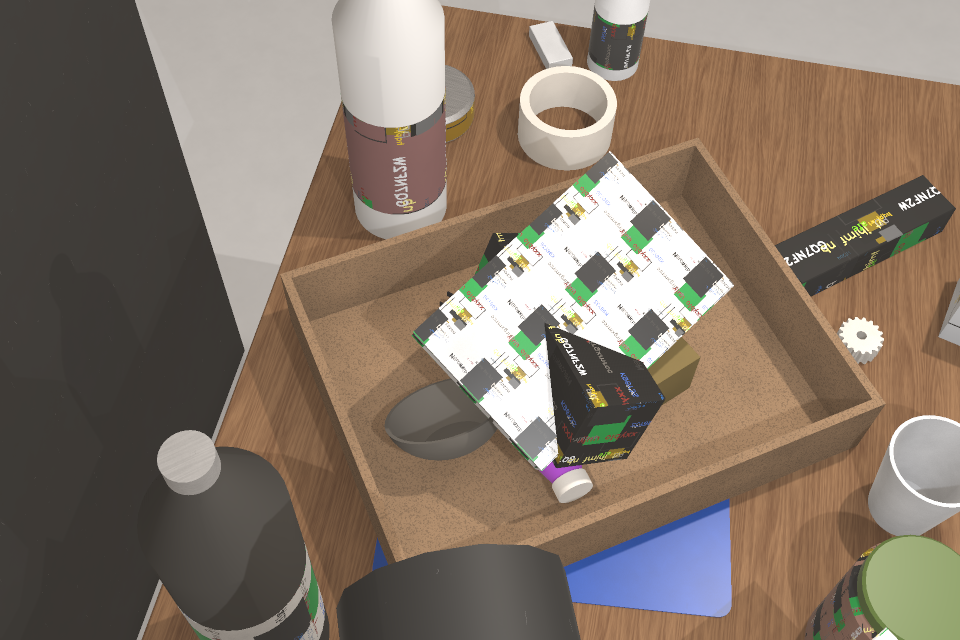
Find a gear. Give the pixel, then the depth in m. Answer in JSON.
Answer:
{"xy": [861, 339], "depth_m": 0.978}

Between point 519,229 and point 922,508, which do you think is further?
point 519,229

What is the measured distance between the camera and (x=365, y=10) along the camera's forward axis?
82.4 cm

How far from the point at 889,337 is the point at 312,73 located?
5.438ft

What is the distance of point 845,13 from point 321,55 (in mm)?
1185

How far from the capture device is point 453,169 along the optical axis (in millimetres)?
1084

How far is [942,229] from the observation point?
3.439 feet

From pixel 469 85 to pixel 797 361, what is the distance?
0.417m

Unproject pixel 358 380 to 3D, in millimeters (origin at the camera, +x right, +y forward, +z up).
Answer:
(-105, 951, -52)

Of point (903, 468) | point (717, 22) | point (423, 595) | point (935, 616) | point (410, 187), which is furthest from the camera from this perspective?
point (717, 22)

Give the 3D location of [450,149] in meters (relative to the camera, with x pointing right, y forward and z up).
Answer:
(-0.029, 1.098, 0.170)

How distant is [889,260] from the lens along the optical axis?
3.392 feet

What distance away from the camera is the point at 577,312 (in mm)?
841

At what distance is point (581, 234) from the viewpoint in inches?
33.36

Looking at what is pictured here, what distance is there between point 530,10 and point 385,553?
1.869 meters

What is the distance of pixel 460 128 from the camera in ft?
3.586

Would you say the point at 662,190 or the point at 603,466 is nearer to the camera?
the point at 603,466

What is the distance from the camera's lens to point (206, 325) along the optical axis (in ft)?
5.811
